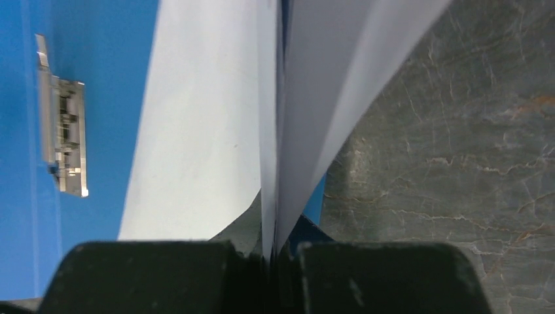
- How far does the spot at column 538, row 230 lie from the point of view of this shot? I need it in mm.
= 188
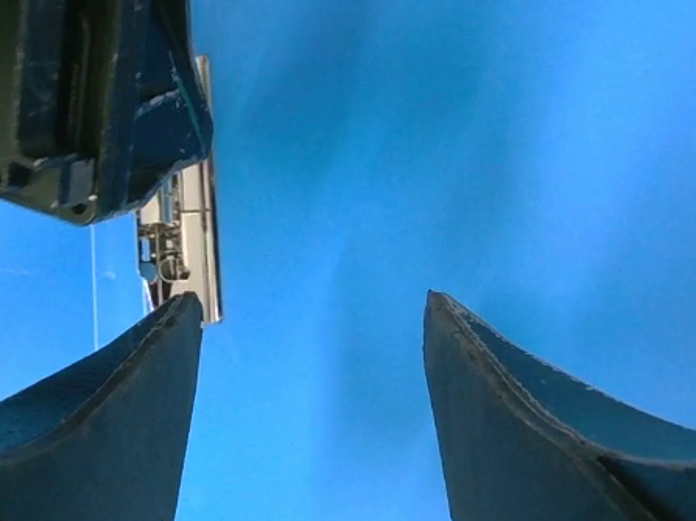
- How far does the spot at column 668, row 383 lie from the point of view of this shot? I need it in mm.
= 243
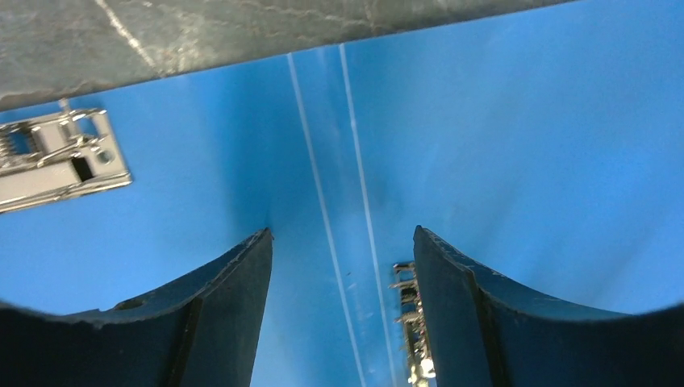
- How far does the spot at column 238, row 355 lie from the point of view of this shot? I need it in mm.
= 101
